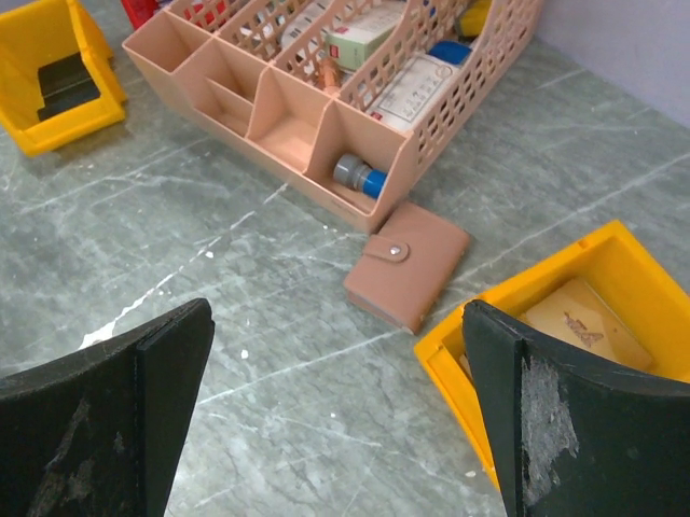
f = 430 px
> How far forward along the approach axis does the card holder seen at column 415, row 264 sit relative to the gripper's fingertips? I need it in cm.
Approximately 15.4 cm.
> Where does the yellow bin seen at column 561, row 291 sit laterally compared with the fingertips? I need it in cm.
Right: 18.1 cm.
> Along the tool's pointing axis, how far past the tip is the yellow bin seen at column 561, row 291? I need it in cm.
Approximately 12.5 cm.
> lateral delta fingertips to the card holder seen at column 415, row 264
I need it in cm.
Right: 5.8 cm.
